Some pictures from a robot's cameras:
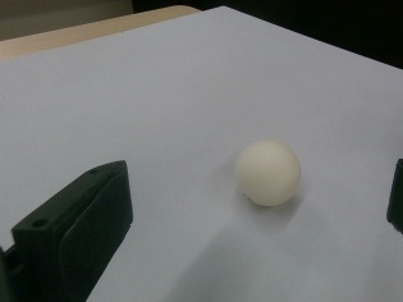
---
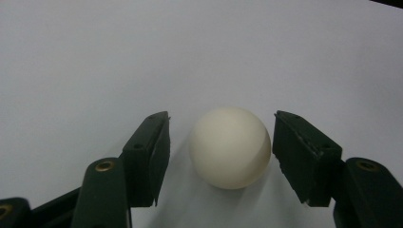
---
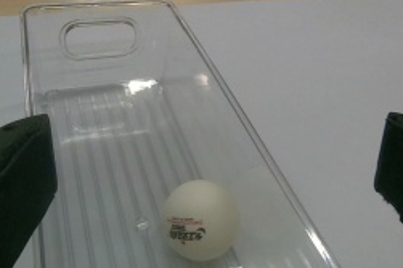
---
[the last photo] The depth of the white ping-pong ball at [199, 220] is 6.5 inches.
